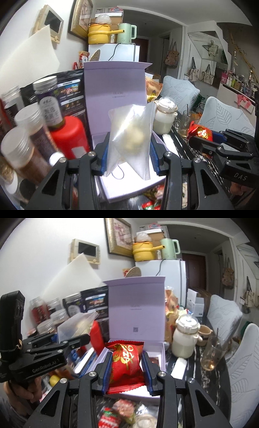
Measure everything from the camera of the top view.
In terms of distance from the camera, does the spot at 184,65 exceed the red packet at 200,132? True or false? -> True.
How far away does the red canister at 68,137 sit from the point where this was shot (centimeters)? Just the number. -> 18.4
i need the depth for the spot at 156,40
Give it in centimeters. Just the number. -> 280.6
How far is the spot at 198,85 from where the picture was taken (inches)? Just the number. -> 75.8
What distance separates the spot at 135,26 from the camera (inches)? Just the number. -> 30.3
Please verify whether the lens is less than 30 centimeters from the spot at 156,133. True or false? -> False.
